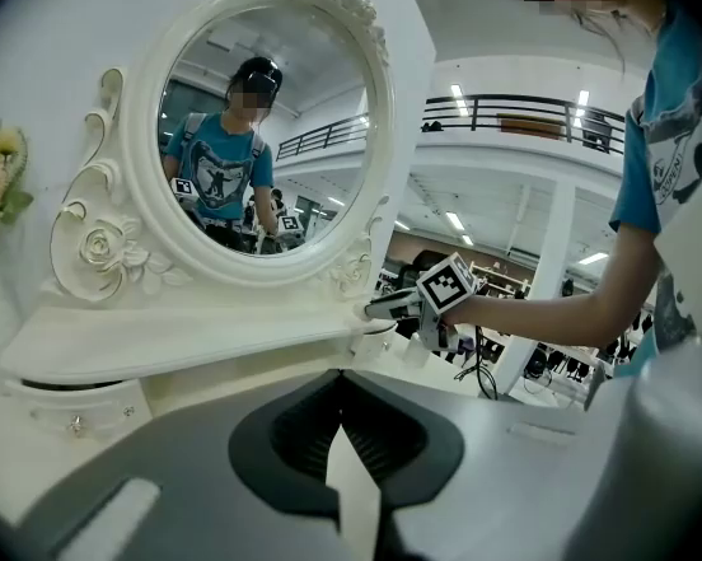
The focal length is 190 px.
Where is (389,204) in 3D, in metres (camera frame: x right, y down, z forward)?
(0.122, -0.238, 0.572)

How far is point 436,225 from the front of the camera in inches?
165.06

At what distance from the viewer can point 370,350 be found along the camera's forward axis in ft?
1.457

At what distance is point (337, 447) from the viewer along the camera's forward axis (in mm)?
216

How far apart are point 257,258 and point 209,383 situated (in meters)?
0.227

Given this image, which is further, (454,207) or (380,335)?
(454,207)

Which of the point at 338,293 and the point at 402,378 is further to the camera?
the point at 338,293

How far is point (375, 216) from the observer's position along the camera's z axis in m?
0.508

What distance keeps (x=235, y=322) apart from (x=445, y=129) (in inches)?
139.49

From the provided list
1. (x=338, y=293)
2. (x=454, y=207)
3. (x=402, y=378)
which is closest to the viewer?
(x=402, y=378)

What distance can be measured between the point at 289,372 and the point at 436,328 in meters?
0.282

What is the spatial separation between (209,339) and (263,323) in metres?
0.100

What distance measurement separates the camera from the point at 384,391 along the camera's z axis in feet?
0.256

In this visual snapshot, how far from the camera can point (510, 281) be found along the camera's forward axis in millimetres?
4111

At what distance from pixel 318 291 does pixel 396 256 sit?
14.319ft

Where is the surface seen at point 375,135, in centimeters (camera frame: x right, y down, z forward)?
(7.0, -38.3, 43.7)

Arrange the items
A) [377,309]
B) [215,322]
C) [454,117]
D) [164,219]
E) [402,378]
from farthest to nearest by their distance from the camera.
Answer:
[454,117] > [402,378] > [377,309] > [215,322] > [164,219]

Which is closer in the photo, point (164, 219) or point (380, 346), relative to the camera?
point (164, 219)

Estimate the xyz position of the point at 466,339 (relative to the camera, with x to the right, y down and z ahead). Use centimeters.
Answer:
(53.2, 26.8, 80.1)

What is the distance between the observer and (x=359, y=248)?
51.2 centimetres

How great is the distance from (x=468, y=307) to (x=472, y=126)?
3.115 metres

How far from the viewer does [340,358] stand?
0.433 metres

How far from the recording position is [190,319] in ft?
0.776
